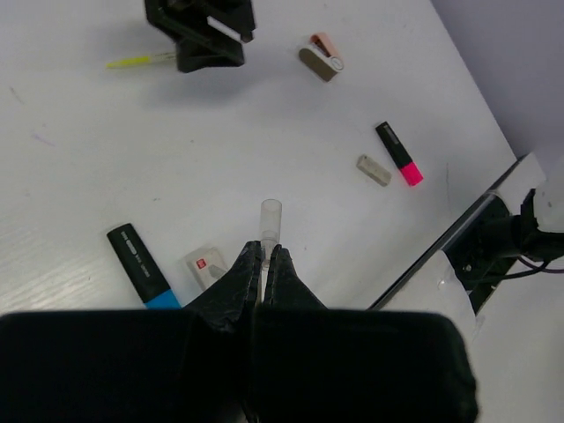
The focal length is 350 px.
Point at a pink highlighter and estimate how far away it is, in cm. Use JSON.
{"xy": [402, 159], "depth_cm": 51.6}
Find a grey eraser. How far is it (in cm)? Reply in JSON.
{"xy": [367, 165], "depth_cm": 48.3}
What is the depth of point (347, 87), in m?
0.513
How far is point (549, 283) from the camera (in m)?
0.654
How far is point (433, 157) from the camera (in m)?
0.572
